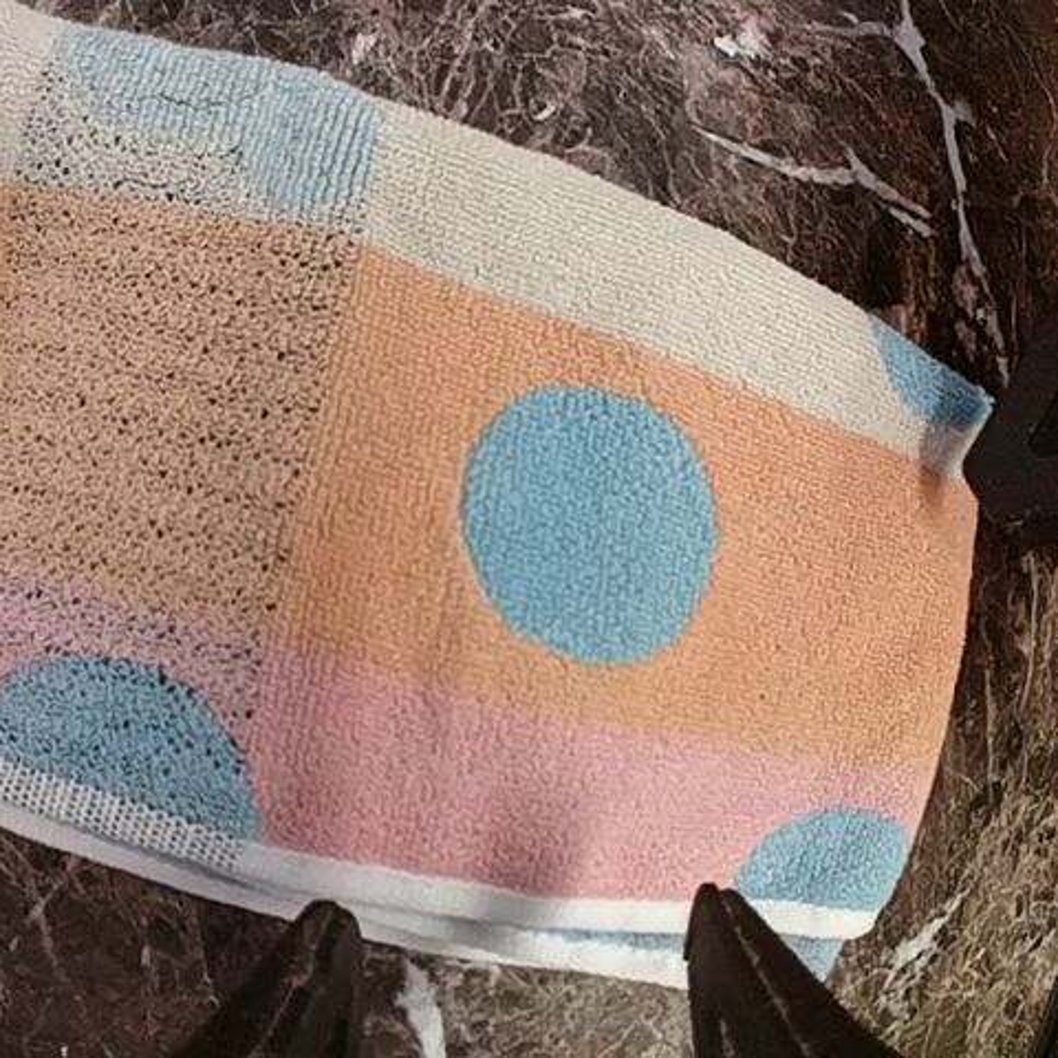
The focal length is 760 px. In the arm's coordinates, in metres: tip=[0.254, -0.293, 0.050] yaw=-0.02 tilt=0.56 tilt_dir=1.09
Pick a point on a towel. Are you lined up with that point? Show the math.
Towel: at (353, 508)
Where the gripper would land: (491, 881)
Error right in the picture ≈ -0.020 m
Error up in the picture ≈ 0.059 m
Picture right, in the arm's axes = (cos(yaw), sin(yaw)) = (cos(-0.02), sin(-0.02)) = (1.000, -0.020)
Picture up, in the arm's axes = (-sin(yaw), cos(yaw)) = (0.020, 1.000)
Move = error right · picture right + error up · picture up = -0.020 · (1.000, -0.020) + 0.059 · (0.020, 1.000) = (-0.019, 0.059) m
Goal = tip + move = (0.254, -0.293) + (-0.019, 0.059) = (0.235, -0.234) m
Length of the move = √((-0.019)² + 0.059²) = 0.062 m
Lined up (within 0.02 m)? 0.062 ≥ 0.02, so no
